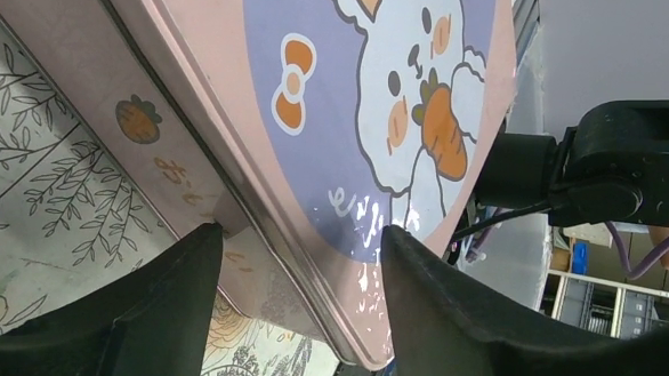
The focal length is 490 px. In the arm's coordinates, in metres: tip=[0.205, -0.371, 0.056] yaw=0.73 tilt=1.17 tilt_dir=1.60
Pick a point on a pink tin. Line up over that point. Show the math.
Pink tin: at (264, 29)
Going straight down, the gripper lands at: (301, 230)
Offset right in the image ~ -0.029 m
Offset up in the image ~ 0.054 m
Image right, in the arm's axes = (cos(yaw), sin(yaw)) = (cos(0.73), sin(0.73)) = (0.745, 0.667)
Image up, in the arm's axes = (-sin(yaw), cos(yaw)) = (-0.667, 0.745)
Move = offset right * image right + offset up * image up = -0.029 * (0.745, 0.667) + 0.054 * (-0.667, 0.745) = (-0.058, 0.021) m
New position = tip + move = (0.205, -0.371) + (-0.058, 0.021) = (0.147, -0.350) m
Length of the move = sqrt((-0.058)**2 + 0.021**2) = 0.062 m
Lined up to begin with (within 0.02 m)? 0.062 >= 0.02, so no
